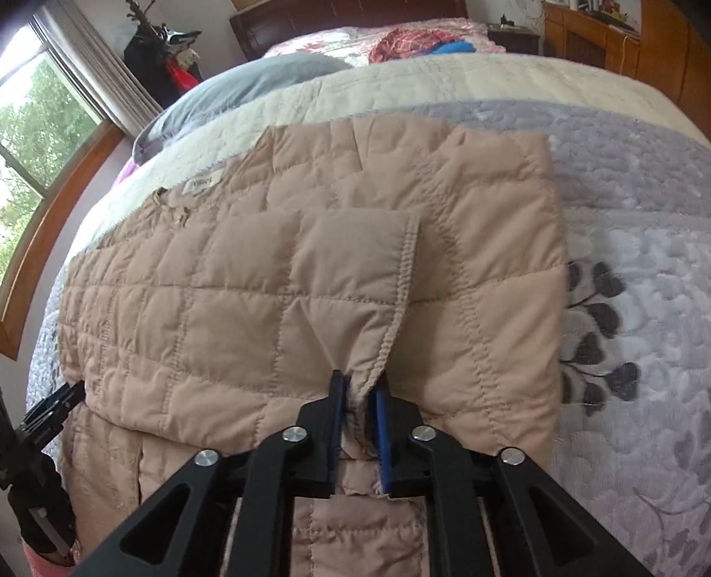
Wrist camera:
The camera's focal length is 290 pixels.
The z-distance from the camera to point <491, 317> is 11.0 centimeters.
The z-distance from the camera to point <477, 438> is 9.1 centimeters.
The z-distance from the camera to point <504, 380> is 9.6 centimeters.
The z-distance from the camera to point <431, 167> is 14.8 centimeters.
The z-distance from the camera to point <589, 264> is 13.5 centimeters.
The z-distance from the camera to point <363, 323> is 11.9 centimeters.
